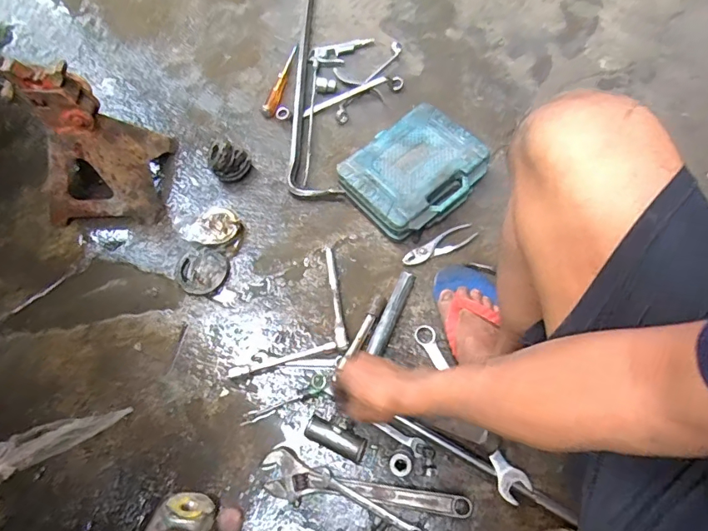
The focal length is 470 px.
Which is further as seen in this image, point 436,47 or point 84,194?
point 436,47

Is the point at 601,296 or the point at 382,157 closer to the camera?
the point at 601,296

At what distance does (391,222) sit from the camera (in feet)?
2.61

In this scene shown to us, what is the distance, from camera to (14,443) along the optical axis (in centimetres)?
31.2

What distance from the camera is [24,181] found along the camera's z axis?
0.87m

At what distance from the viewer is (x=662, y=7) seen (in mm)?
1037

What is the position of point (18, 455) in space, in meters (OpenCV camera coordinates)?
(-0.212, 0.121, 0.298)

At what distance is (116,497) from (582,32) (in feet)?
4.09

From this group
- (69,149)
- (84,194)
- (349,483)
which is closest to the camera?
(349,483)

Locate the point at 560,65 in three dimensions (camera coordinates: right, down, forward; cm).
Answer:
(43.3, -42.1, 98.9)

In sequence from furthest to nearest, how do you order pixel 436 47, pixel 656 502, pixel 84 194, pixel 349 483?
pixel 436 47
pixel 84 194
pixel 349 483
pixel 656 502

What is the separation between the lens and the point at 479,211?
0.86 metres

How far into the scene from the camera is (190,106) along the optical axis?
0.95m

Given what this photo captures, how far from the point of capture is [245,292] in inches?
31.20

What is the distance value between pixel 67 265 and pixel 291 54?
0.60 metres

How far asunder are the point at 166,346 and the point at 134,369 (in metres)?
0.06

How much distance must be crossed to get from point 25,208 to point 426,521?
850mm

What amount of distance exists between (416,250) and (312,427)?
0.34 m

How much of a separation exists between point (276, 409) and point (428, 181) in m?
0.45

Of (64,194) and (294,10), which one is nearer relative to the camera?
(64,194)

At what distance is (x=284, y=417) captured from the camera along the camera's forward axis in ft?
2.34

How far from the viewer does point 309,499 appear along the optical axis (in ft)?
2.18

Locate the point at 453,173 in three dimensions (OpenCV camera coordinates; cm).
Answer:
(17.5, -16.2, 82.8)
